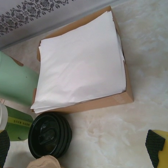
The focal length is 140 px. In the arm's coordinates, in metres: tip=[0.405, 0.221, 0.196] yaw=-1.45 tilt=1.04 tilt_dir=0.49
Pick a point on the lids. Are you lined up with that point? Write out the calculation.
Lids: pixel (50, 134)
Where the gripper would land if lowered vertically: (136, 148)
Error right in the picture: about -0.159 m
Error up in the picture: about 0.031 m
Picture right, in the arm's axes = (cos(yaw), sin(yaw)) = (cos(-1.45), sin(-1.45)) = (0.121, -0.993)
Picture up, in the arm's axes = (-sin(yaw), cos(yaw)) = (0.993, 0.121)
Move = error right * picture right + error up * picture up = -0.159 * (0.121, -0.993) + 0.031 * (0.993, 0.121) = (0.012, 0.162) m
New position = tip + move = (0.405, 0.221) + (0.012, 0.162) = (0.417, 0.383) m
Distance to move = sqrt(0.012^2 + 0.162^2) = 0.162 m
Lined up (within 0.02 m)? 0.162 >= 0.02, so no
